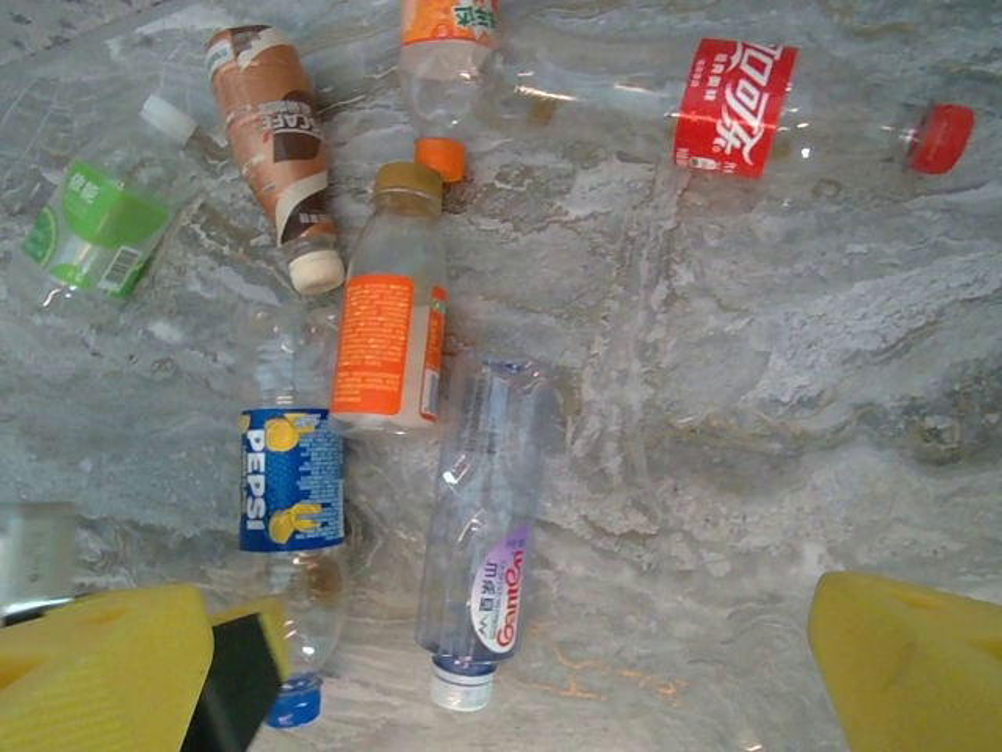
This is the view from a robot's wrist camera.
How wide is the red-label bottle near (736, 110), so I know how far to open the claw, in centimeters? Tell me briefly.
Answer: Edge to edge, the red-label bottle near (736, 110) spans 4.5cm.
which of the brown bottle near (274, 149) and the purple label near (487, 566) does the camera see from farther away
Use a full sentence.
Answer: Of the brown bottle near (274, 149) and the purple label near (487, 566), the more remote from the camera is the brown bottle.
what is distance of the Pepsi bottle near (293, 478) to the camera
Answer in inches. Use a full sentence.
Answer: Seen from the camera, the Pepsi bottle near (293, 478) lies at a depth of 12.9in.
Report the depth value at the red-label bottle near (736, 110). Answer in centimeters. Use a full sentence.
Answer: Measured from the camera, the red-label bottle near (736, 110) is 28.5cm away.
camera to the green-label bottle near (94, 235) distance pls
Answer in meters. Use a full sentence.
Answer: The range from the camera to the green-label bottle near (94, 235) is 0.396m.
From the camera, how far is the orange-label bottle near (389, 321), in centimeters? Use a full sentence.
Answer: From the viewpoint of this photo, the orange-label bottle near (389, 321) is 32.2cm away.
